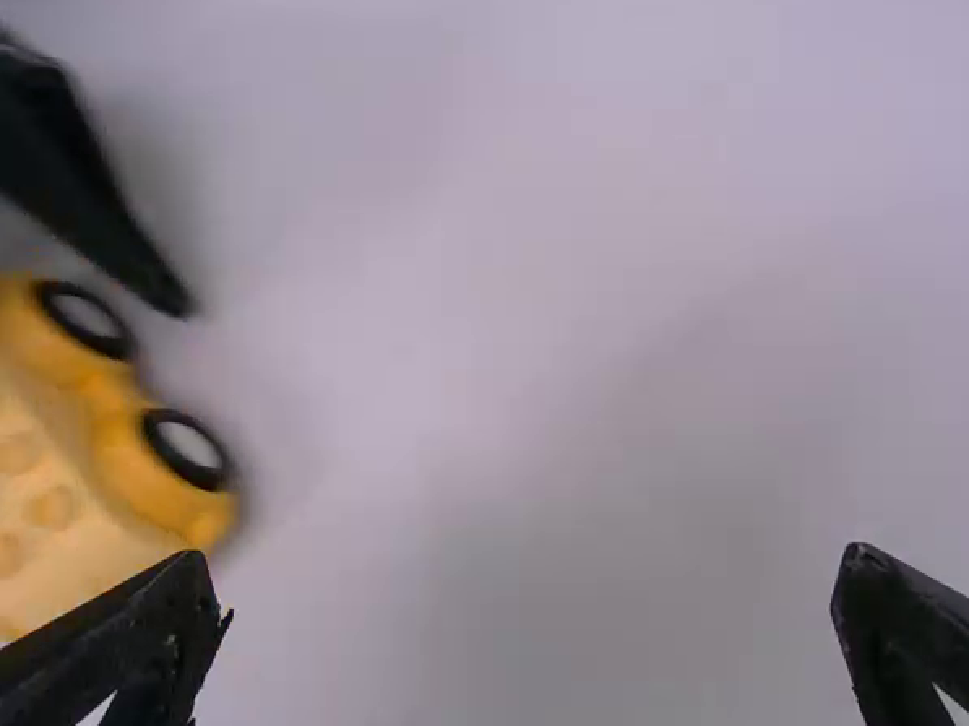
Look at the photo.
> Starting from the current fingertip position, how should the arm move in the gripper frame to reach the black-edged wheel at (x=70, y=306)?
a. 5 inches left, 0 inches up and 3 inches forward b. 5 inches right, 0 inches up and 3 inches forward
a
